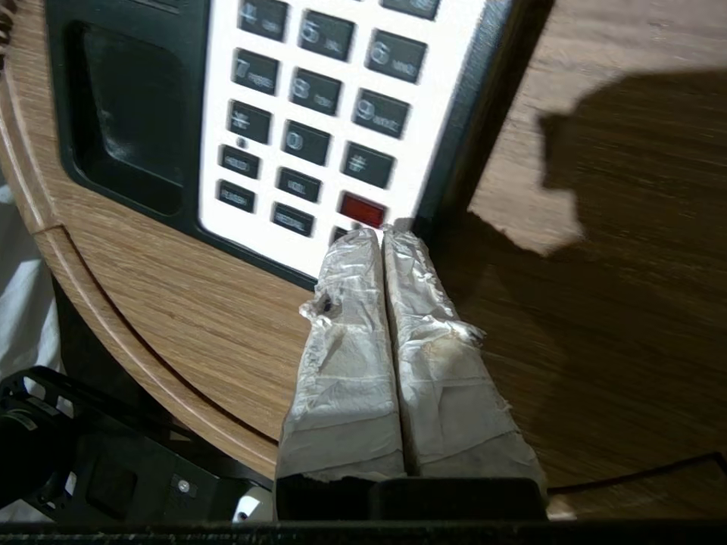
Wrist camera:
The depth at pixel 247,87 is 14 cm.
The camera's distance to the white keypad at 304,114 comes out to 14 cm.
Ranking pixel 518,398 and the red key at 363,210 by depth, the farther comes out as pixel 518,398.
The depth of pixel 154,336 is 23 cm.
